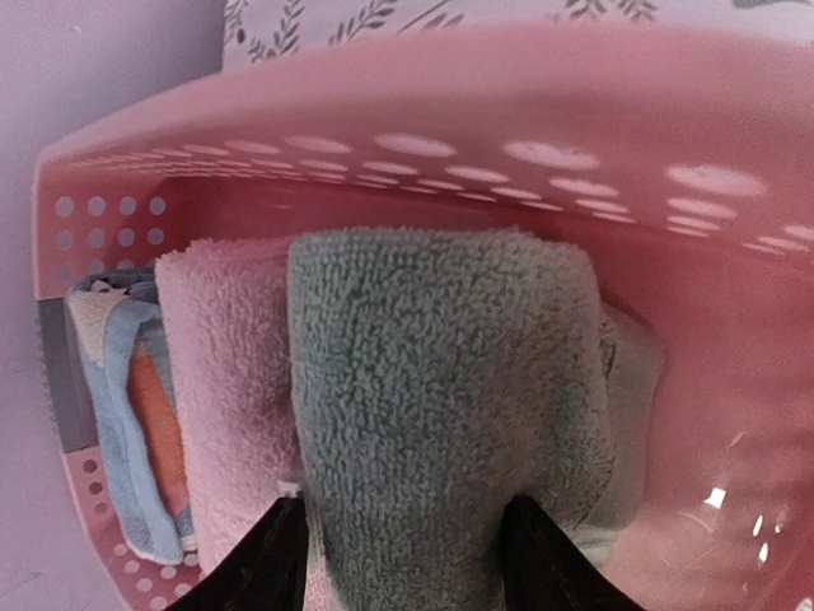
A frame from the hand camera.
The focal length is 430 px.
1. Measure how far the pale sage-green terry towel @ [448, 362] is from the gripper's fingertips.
I estimate 1.8in.
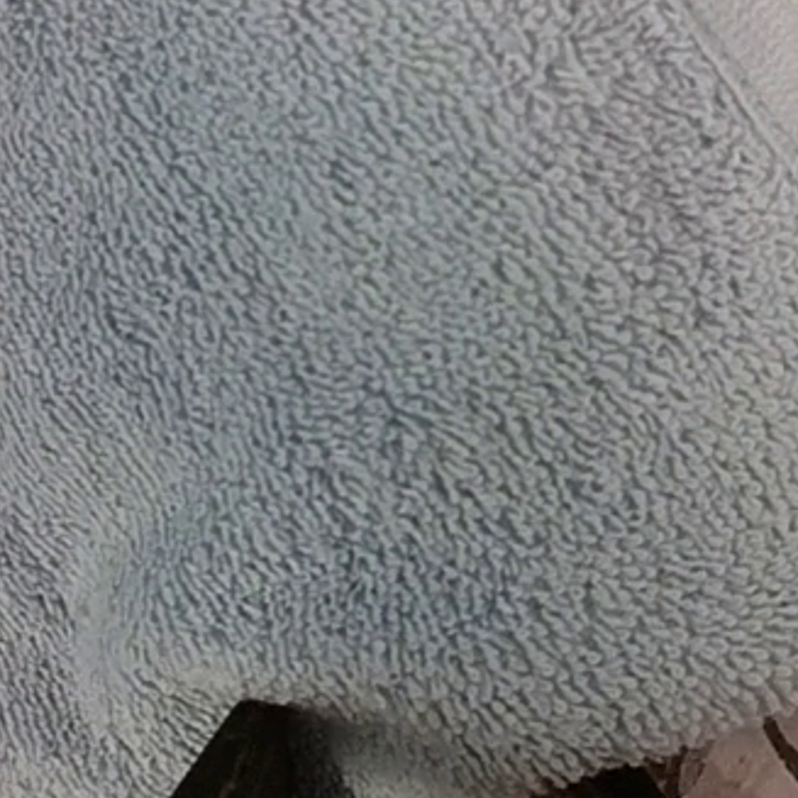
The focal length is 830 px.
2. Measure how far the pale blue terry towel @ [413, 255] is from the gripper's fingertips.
I estimate 2.3in.
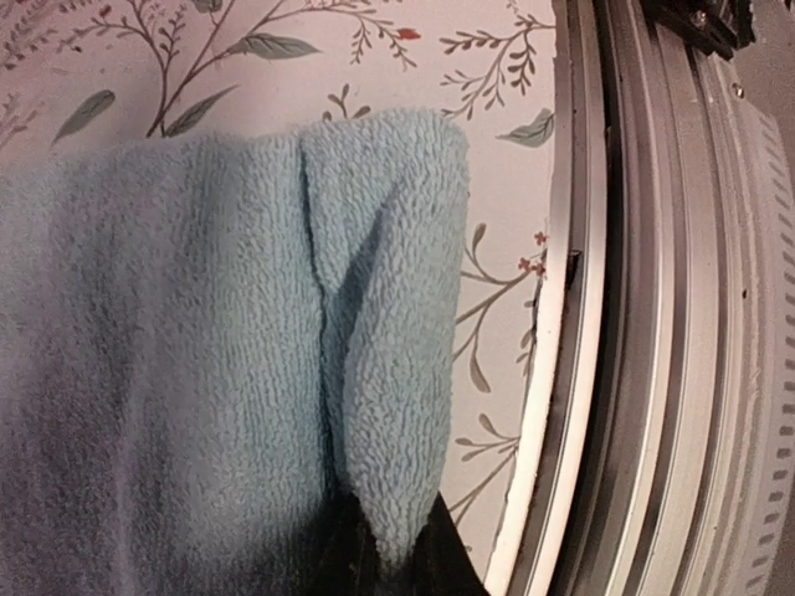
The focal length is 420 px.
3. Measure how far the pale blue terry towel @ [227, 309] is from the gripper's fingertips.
I estimate 2.4in.
